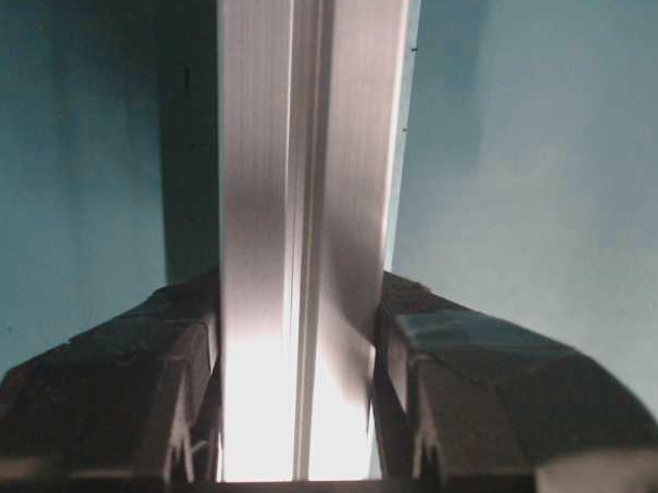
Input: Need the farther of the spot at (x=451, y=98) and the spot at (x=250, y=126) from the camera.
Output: The spot at (x=451, y=98).
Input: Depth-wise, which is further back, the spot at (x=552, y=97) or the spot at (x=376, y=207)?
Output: The spot at (x=552, y=97).
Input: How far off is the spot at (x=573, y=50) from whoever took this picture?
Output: 158 mm.
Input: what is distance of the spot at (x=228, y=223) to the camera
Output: 112 mm.
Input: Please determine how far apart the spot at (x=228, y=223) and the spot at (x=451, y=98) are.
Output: 74 mm.
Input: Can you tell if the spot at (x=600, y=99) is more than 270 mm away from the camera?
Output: No.
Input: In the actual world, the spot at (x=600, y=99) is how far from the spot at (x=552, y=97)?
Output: 11 mm.
